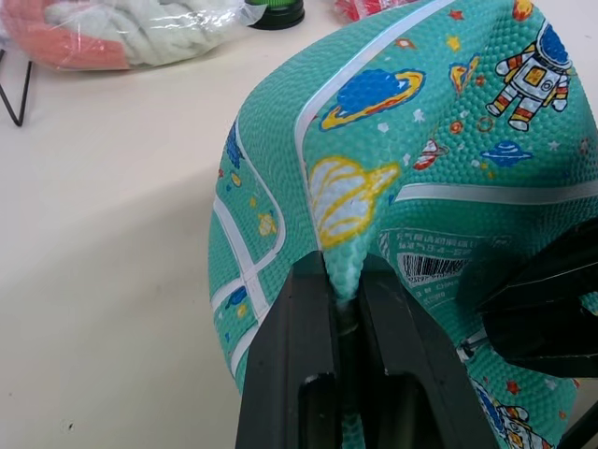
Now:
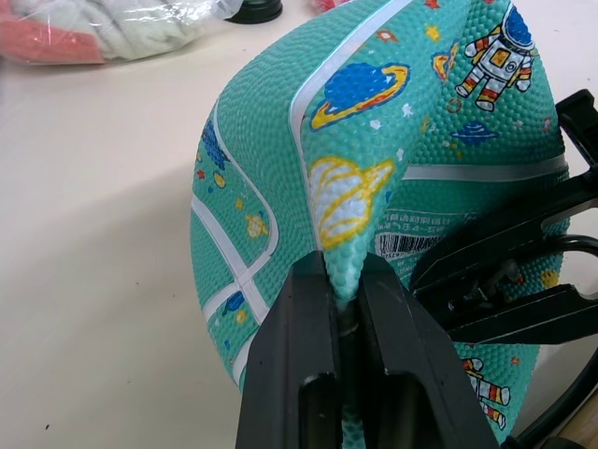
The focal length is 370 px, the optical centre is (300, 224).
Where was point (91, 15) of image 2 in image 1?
[118, 23]
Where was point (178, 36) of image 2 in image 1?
[202, 43]
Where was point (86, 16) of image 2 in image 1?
[114, 24]
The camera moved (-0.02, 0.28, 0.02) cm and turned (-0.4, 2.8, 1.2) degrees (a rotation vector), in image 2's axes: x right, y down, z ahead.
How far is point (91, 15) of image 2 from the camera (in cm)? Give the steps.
Same point in image 1: (118, 23)
Lens distortion: small
With the camera's turn undone = (118, 23) rotated by (0.4, -2.8, -1.2) degrees = (90, 18)
Parallax in y = 18 - 15 = 3 px, too small to triangulate
Estimated depth ≈ 33.7 cm
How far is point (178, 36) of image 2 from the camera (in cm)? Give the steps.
Same point in image 1: (202, 43)
Lens distortion: small
With the camera's turn undone = (202, 43) rotated by (0.4, -2.8, -1.2) degrees = (178, 39)
Parallax in y = 39 - 36 = 3 px, too small to triangulate
Estimated depth ≈ 36.7 cm
